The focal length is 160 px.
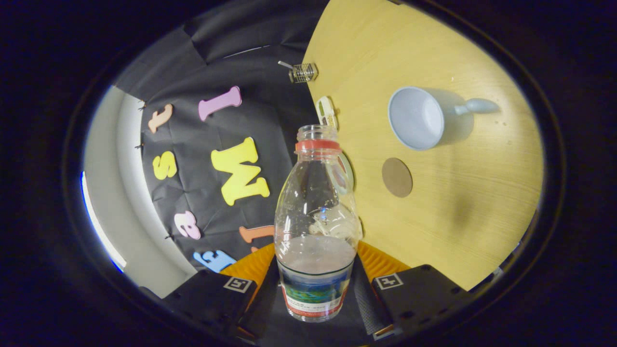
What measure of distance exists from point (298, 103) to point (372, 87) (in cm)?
57.4

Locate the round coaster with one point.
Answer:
(397, 177)

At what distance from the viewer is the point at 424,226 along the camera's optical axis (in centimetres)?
27.8

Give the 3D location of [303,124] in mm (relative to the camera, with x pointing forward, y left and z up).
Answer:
(799, 53, 342)

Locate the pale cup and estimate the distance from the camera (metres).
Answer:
(417, 118), 0.149 metres

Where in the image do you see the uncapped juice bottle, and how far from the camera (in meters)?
(315, 227), 0.089 meters

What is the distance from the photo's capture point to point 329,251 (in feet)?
0.282

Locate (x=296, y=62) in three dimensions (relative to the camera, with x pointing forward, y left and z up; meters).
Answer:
(0.718, 0.107, 0.837)

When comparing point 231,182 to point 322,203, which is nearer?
point 322,203

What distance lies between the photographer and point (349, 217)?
9.5 cm

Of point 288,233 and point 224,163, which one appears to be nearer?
point 288,233

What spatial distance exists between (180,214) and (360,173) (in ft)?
3.883

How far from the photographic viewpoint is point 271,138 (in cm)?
79.2

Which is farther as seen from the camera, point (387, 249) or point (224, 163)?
point (224, 163)

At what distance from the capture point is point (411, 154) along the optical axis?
278mm

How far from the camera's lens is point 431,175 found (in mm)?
236

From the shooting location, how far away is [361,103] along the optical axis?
0.387 metres

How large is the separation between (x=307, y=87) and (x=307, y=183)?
91.6 cm

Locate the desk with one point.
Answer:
[458, 217]

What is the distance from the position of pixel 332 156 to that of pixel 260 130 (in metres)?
0.791

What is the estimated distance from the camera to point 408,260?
1.184 feet
